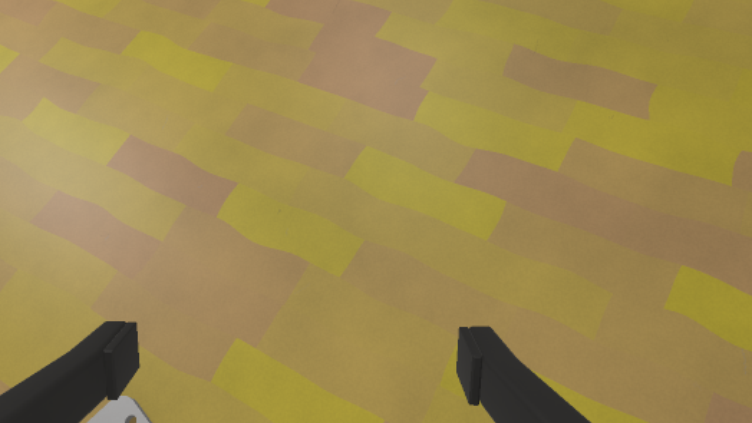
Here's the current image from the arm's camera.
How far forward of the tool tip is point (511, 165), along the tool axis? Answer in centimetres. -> 7.2 cm
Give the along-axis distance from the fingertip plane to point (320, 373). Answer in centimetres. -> 3.3 cm
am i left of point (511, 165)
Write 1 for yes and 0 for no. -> 1
